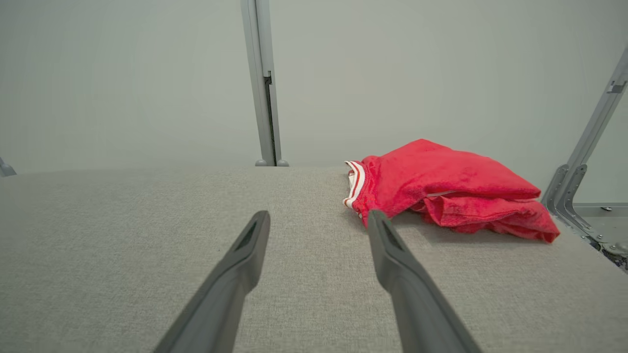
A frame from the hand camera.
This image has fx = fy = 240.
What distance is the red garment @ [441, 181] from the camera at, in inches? 10.6 in
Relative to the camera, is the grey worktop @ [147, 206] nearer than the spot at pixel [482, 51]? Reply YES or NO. YES
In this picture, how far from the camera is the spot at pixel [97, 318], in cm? 19.0 cm
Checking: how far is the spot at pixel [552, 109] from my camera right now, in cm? 69.7 cm
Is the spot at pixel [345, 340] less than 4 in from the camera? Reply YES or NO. NO
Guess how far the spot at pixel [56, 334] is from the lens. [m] 0.179 m
